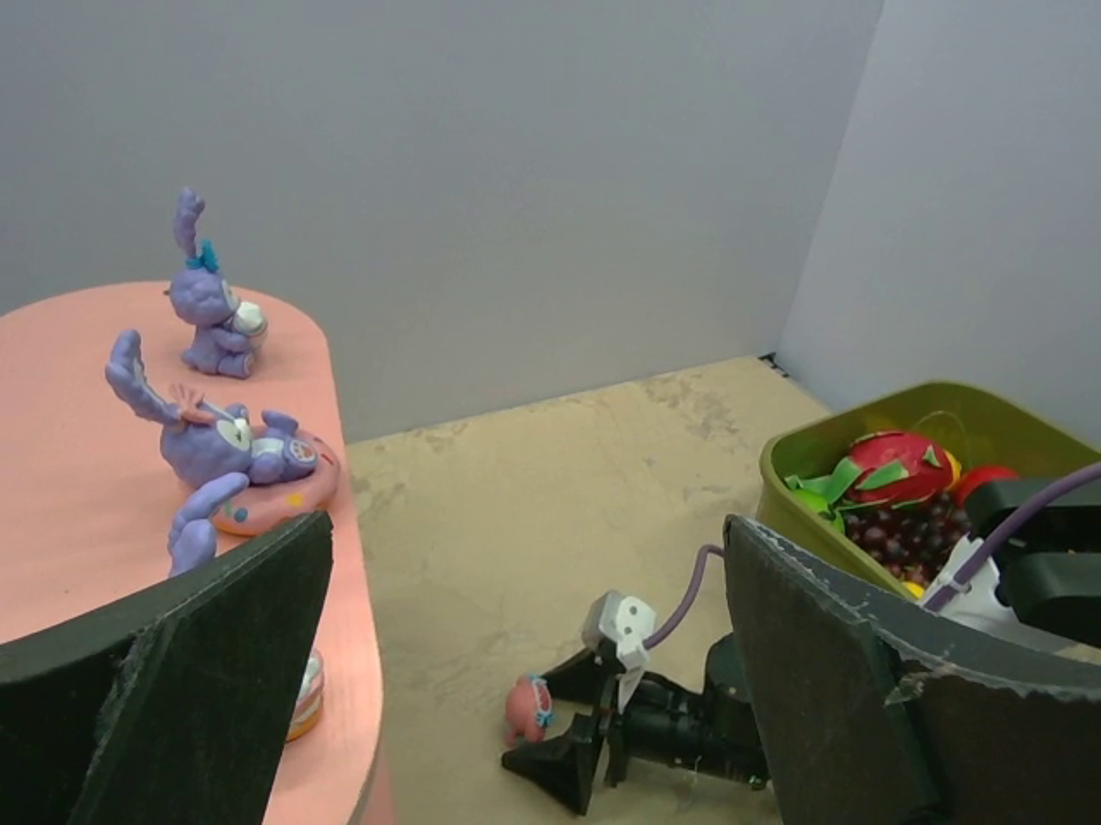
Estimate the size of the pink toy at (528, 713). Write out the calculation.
Actual size ≈ 5.2 cm
Edges: (528, 676), (528, 741)
Size in the image = 741 - 676 = 65 px
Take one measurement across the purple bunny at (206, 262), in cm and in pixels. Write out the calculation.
Actual size ≈ 9.2 cm
Edges: (190, 190), (232, 374)
Size in the image = √((232 - 190)² + (374 - 190)²) = 189 px
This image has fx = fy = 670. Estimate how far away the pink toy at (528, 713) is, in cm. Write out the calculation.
Distance from the camera = focal length × actual size / size in the image = 670 × 5.2 / 65 = 53.6 cm
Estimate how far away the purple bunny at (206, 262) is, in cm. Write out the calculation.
Distance from the camera = focal length × actual size / size in the image = 670 × 9.2 / 189 = 32.6 cm
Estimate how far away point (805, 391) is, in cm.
115.8
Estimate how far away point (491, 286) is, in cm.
84.9
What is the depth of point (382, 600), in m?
0.68
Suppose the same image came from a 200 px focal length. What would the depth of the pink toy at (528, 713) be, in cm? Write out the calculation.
Distance from the camera = focal length × actual size / size in the image = 200 × 5.2 / 65 = 16.0 cm
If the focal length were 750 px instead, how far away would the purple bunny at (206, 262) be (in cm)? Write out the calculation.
Distance from the camera = focal length × actual size / size in the image = 750 × 9.2 / 189 = 36.5 cm
